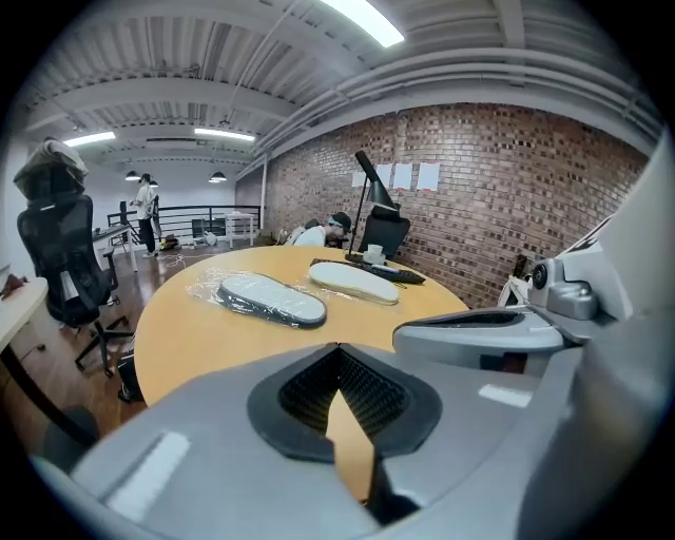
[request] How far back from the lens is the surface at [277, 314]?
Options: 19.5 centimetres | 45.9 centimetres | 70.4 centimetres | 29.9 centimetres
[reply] 29.9 centimetres
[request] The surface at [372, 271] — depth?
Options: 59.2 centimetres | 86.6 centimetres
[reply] 59.2 centimetres
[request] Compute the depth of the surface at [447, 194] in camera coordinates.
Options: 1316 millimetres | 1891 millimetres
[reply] 1316 millimetres
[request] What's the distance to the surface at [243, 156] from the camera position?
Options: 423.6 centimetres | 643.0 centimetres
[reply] 423.6 centimetres
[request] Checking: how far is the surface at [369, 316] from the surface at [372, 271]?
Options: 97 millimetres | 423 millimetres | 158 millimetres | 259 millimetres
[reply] 259 millimetres
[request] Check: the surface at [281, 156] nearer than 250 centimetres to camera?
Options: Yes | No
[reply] No
